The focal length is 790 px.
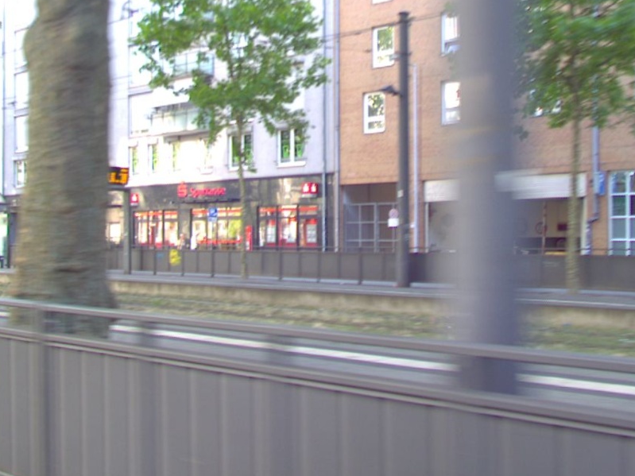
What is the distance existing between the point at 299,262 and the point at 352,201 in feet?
48.3

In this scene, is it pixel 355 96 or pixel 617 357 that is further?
pixel 355 96

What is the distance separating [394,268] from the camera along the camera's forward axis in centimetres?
2005

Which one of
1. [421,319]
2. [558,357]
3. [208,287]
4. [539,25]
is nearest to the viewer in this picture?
[539,25]

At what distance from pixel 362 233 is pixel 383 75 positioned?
722cm

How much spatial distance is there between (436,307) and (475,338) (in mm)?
3517

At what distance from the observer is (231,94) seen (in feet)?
68.7

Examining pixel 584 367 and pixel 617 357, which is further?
pixel 617 357

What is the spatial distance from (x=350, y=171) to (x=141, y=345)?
1066 inches

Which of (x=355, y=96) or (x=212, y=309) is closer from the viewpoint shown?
(x=212, y=309)

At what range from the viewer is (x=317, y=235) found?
1440 inches

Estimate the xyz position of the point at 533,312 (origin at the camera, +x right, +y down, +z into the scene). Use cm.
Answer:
(381, 127, 1413)

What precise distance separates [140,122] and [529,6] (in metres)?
43.9

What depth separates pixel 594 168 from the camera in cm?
2849

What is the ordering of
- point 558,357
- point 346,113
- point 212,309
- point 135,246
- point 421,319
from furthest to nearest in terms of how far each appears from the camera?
point 135,246 → point 346,113 → point 212,309 → point 421,319 → point 558,357

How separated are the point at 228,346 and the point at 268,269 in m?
14.4

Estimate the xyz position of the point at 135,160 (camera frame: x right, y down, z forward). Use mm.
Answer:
(-10339, -4303, 44648)

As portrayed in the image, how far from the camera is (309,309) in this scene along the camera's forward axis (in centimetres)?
1708

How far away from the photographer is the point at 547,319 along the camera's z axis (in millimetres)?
13960

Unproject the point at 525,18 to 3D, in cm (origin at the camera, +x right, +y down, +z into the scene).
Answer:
(60, -61, 229)

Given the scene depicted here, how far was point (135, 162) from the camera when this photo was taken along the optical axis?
146ft

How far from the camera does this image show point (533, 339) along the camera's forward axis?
12.0 meters

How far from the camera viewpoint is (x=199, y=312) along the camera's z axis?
16.4 meters
